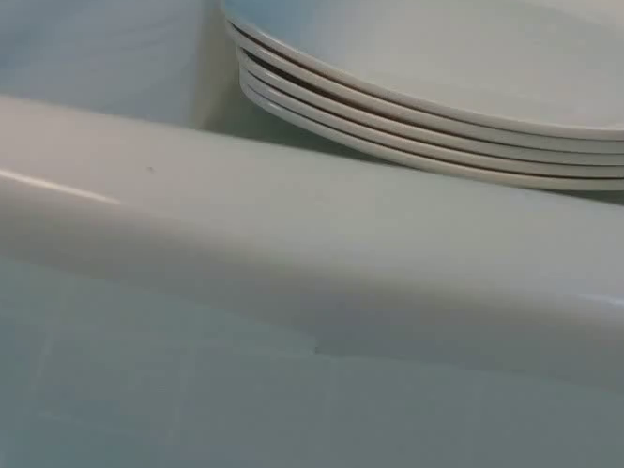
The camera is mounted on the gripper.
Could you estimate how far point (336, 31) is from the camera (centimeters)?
43.1 cm or so.
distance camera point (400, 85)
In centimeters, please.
Estimated at 40.2 cm.
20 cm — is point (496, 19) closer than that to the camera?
Nope.
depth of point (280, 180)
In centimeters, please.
14.3 cm.
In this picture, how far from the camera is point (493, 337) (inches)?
5.1 in.
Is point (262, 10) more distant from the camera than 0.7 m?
Nope.
